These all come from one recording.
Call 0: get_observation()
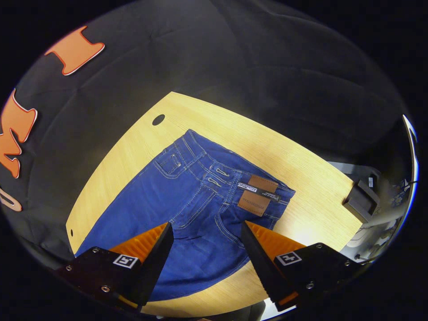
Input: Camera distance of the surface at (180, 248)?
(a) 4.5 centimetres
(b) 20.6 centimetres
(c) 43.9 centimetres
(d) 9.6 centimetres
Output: (b)
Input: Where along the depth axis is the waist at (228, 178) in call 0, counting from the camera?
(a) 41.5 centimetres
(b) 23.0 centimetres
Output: (b)
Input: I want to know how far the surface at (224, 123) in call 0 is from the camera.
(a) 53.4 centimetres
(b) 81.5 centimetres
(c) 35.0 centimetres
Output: (c)
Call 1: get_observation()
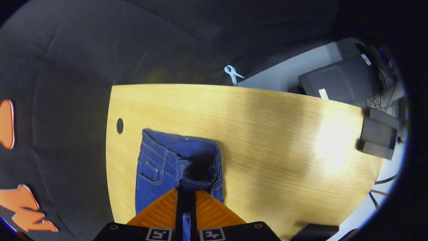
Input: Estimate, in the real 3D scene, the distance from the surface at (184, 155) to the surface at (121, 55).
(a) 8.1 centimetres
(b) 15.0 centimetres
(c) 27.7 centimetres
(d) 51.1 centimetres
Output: (d)
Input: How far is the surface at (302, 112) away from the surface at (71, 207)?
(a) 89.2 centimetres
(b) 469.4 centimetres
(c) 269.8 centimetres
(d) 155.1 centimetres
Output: (a)
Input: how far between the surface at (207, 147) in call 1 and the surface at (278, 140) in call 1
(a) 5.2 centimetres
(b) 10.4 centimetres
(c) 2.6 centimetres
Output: (b)
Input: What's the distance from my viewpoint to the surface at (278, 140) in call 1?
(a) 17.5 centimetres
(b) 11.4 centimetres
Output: (a)
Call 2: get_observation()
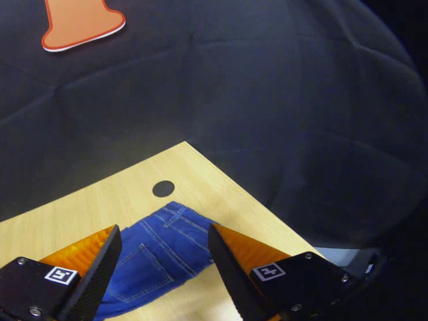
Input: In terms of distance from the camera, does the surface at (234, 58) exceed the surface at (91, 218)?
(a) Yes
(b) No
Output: (a)
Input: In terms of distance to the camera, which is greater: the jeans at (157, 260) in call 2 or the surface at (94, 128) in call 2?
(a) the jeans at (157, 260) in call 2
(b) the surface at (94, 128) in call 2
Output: (b)
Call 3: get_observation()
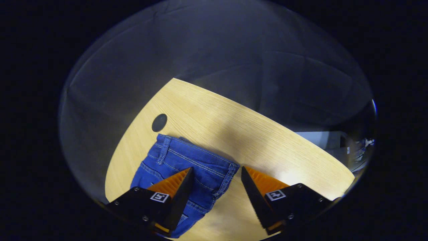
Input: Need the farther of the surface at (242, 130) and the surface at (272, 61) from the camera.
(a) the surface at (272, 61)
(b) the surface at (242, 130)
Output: (a)
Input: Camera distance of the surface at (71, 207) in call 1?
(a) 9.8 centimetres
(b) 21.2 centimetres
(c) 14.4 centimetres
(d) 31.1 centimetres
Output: (d)
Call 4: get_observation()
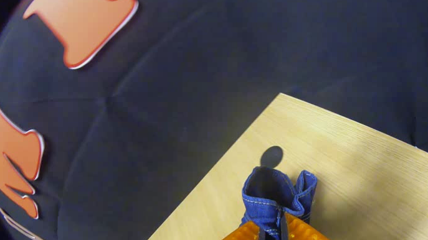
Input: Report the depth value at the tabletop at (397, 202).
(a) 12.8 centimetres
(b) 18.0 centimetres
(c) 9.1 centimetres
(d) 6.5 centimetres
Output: (a)
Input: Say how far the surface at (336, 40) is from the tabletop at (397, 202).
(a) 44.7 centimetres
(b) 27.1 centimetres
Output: (a)
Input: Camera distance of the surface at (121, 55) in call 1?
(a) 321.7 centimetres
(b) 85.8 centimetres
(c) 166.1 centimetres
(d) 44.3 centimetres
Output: (d)
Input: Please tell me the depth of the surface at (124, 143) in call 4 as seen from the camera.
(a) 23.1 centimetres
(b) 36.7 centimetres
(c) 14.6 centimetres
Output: (b)
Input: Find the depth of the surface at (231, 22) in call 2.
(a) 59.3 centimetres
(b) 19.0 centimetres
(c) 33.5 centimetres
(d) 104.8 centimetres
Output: (c)
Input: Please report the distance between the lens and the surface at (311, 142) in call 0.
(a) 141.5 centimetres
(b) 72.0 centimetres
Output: (b)
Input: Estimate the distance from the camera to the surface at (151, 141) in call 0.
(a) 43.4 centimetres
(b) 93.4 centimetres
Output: (a)
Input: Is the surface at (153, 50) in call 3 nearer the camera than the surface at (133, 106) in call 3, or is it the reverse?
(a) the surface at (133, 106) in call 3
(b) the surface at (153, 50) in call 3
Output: (b)
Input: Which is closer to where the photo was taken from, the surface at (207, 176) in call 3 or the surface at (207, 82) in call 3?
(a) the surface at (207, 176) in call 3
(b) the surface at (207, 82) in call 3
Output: (a)
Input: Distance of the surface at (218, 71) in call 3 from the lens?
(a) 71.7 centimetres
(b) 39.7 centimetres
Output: (b)
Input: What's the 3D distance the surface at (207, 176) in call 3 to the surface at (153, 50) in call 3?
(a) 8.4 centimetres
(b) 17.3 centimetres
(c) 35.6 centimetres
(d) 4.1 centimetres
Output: (c)
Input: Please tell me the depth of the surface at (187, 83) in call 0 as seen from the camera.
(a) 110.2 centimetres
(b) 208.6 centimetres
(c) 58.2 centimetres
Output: (c)
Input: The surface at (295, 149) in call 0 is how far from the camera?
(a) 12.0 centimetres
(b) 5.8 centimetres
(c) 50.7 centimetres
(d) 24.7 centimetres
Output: (d)
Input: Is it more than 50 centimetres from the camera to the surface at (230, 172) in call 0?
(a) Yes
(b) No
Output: (b)
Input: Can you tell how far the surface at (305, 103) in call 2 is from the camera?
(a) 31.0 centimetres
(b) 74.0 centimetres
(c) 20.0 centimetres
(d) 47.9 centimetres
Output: (d)
